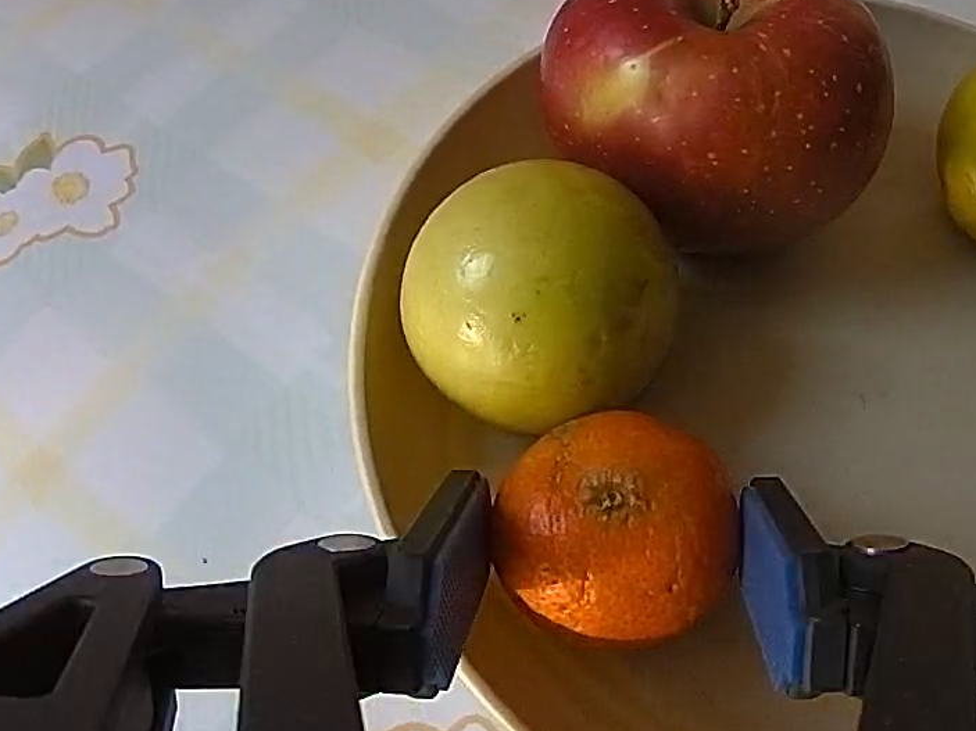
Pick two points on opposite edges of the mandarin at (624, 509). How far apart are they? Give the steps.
Real size ~ 3.3 cm
Edges: (575, 633), (659, 422)
Size in pixels = sqrt((659 - 575)**2 + (633 - 422)**2) = 227 px
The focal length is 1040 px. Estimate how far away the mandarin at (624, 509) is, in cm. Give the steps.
Distance from the camera = focal length * real size / size in pixels = 1040 * 3.3 / 227 = 15.1 cm
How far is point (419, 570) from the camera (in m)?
0.11
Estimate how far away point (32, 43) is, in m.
0.25
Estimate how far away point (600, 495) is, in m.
0.14
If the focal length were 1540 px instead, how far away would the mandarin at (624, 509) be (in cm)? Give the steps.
Distance from the camera = focal length * real size / size in pixels = 1540 * 3.3 / 227 = 22.4 cm
